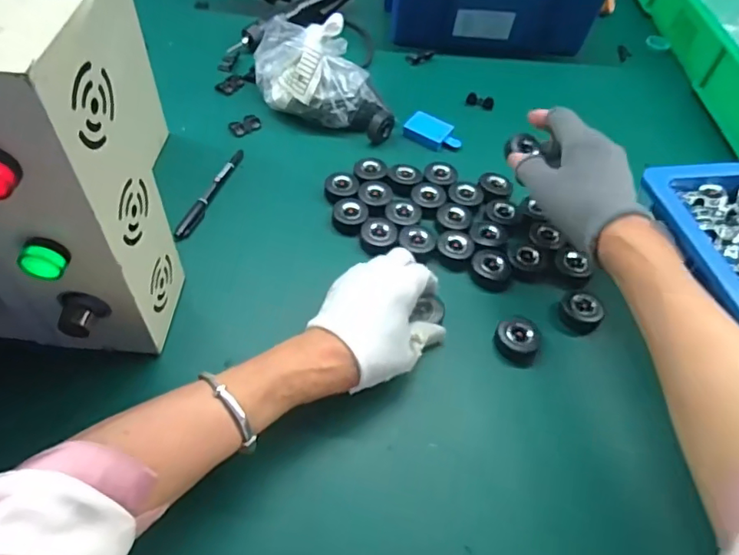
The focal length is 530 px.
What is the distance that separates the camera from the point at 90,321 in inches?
15.34

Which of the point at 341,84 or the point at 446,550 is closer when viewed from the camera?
the point at 446,550

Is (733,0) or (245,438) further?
(733,0)

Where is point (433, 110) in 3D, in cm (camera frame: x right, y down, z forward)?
(8.2, -21.6, 68.0)

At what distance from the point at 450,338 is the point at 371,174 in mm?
205

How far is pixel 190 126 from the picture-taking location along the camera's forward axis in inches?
24.42

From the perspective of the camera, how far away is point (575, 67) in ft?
2.45

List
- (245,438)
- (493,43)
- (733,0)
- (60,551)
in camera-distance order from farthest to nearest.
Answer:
1. (733,0)
2. (493,43)
3. (245,438)
4. (60,551)

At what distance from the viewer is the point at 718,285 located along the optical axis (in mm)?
430

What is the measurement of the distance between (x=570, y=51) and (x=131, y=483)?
2.494 feet

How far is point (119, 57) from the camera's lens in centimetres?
47.1

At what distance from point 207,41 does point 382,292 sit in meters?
0.52

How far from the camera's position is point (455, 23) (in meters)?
0.72

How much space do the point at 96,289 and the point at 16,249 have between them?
6.3 centimetres

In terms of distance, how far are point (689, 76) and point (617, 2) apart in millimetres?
191

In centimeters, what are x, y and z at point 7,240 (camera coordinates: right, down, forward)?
(-23.0, -2.3, 31.9)

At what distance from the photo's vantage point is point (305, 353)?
0.39 metres

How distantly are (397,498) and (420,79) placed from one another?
0.53m

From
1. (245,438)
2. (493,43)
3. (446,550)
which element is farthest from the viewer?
(493,43)

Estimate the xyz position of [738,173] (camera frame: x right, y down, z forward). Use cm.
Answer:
(34.5, -9.9, 51.8)

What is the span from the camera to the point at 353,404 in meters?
0.43

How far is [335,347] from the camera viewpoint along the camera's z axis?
1.297 ft

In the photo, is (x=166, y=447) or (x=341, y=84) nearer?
(x=166, y=447)
